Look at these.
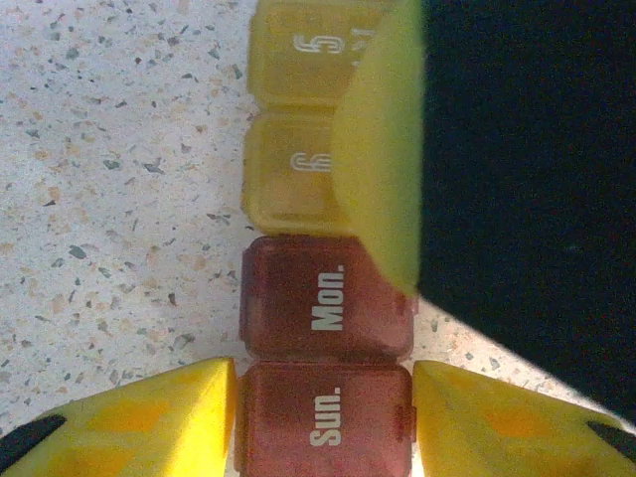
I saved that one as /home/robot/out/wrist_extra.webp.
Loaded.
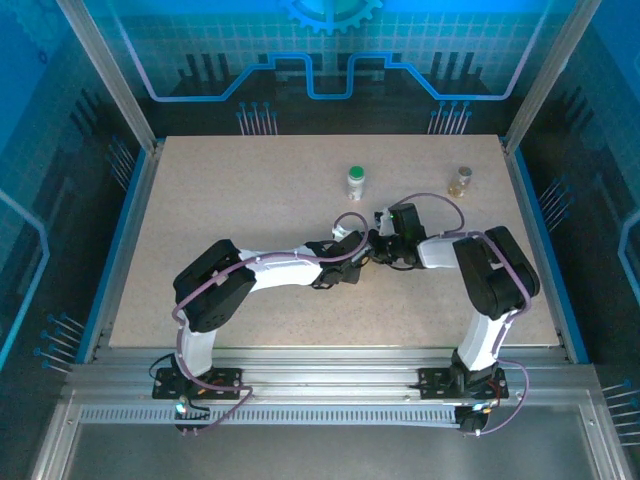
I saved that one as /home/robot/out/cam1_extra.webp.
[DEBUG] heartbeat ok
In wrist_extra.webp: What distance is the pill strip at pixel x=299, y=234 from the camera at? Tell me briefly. In camera coordinates, the pill strip at pixel x=299, y=234 has a depth of 0.088 m.
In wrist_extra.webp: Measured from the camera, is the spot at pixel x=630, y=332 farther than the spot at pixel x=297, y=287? No
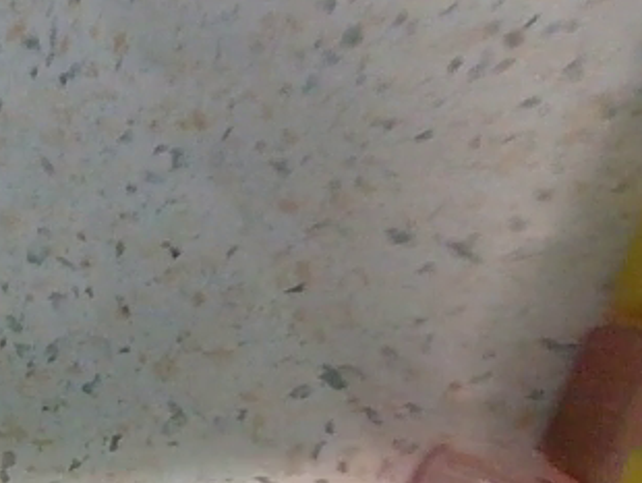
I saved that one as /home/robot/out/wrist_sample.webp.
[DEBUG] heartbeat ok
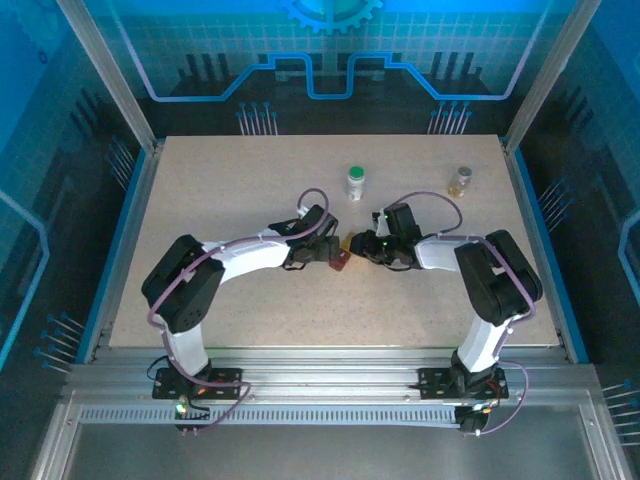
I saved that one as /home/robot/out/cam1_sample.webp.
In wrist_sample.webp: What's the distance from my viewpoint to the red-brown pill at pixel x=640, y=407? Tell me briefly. The red-brown pill at pixel x=640, y=407 is at a depth of 0.124 m.
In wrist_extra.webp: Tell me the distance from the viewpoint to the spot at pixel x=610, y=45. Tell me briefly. From the lens, the spot at pixel x=610, y=45 is about 0.032 m away.
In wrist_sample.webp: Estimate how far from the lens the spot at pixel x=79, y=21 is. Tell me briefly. Looking through the camera, the spot at pixel x=79, y=21 is about 0.130 m away.
